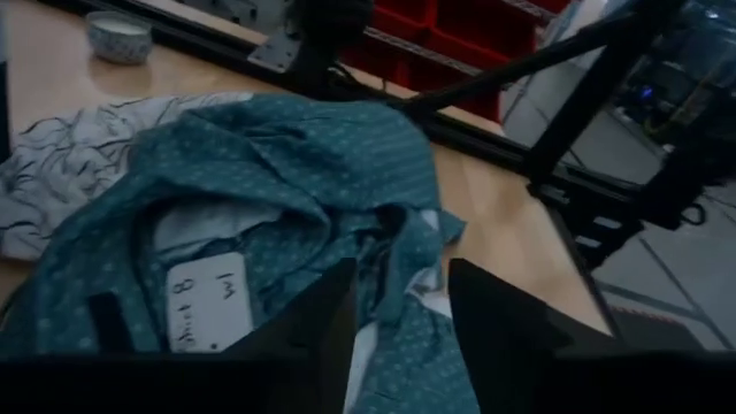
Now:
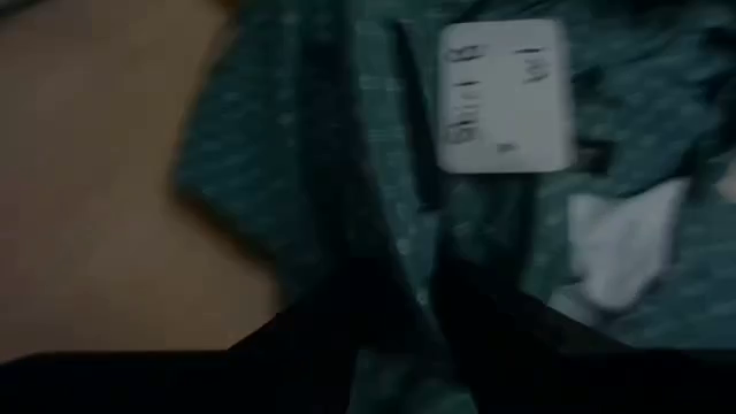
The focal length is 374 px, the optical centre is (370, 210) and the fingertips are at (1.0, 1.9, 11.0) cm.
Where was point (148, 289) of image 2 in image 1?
out of view
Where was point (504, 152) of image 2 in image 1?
[214, 348]
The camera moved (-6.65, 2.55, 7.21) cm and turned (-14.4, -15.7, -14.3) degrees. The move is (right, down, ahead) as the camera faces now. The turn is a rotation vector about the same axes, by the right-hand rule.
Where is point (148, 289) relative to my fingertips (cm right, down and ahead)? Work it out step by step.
In image 1: out of view, so can't triangulate
Estimated depth ≈ 10.9 cm
Right of the camera = (x − centre x) × depth ÷ focal length = (148 − 370) × 10.9 ÷ 374 = -6.5 cm
Down from the camera = (y − centre y) × depth ÷ focal length = (289 − 210) × 10.9 ÷ 374 = 2.3 cm
Offset = (right, down, depth) − fingertips = (-6.5, 2.3, 10.9) − (1.0, 1.9, 11.0) = (-7.5, 0.4, -0.1) cm
Between the fingers? no
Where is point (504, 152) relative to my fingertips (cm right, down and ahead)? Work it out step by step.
In image 1: (214, 348)
Lens distortion: small
Without the rotation = (214, 348) rotated by (14.4, 15.7, 14.3) degrees = (314, 217)
Disparity in x = 314 − 504 = -190 px
Pixels from centre = 314 − 370 = -56 px
Depth = (focal length × move right − pixels from centre × move ahead) ÷ disparity = (374 × (-6.65) − (-56) × 7.21) ÷ (-190) = (-2487.1 − (-403.76)) ÷ (-190) = -2083.34 ÷ (-190) = 11.0 cm
Right of the camera = (x − centre x) × depth ÷ focal length = (504 − 370) × 11.0 ÷ 374 = 3.9 cm
Down from the camera = (y − centre y) × depth ÷ focal length = (152 − 210) × 11.0 ÷ 374 = -1.7 cm
Offset = (right, down, depth) − fingertips = (3.9, -1.7, 11.0) − (1.0, 1.9, 11.0) = (2.9, -3.6, 0.0) cm
Between the fingers? no
